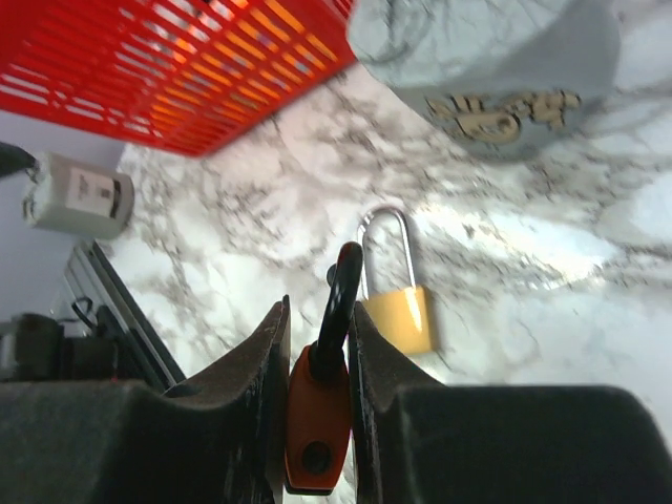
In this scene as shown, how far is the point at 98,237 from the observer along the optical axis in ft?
2.059

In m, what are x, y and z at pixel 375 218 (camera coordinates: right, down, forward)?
(0.029, -0.028, 0.332)

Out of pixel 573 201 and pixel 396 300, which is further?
pixel 396 300

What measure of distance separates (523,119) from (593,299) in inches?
4.22

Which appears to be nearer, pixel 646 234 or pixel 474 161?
pixel 646 234

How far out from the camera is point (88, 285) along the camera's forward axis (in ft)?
2.203

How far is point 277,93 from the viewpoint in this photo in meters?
0.397

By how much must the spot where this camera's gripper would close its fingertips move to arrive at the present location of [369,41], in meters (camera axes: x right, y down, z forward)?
(0.021, -0.125, 0.055)

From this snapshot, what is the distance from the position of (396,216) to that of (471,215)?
0.198ft

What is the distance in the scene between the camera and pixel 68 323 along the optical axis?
662mm

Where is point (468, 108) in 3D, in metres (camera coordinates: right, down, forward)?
(0.067, -0.075, 0.212)

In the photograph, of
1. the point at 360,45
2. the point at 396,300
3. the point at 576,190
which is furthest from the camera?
the point at 396,300

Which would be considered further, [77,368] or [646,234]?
[77,368]

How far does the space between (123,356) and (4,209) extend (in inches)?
12.93

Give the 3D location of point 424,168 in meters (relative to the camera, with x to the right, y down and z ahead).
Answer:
(0.065, -0.065, 0.312)

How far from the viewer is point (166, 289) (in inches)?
20.28

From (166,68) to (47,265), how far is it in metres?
0.554

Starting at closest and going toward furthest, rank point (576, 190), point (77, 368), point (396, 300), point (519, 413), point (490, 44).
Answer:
point (519, 413) → point (490, 44) → point (576, 190) → point (396, 300) → point (77, 368)

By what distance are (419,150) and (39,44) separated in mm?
290

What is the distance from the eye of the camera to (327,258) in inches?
14.06

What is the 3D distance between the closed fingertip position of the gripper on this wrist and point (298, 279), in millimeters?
227

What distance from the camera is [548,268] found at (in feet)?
0.805

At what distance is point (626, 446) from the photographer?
3.3 cm

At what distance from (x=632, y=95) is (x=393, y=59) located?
5.79 inches

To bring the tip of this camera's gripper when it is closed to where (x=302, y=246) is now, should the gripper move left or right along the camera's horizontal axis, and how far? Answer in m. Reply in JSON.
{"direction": "left", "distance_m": 0.027}

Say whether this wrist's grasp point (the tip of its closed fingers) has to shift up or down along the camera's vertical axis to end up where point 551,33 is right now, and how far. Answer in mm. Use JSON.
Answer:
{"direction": "up", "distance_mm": 110}

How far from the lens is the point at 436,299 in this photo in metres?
0.287
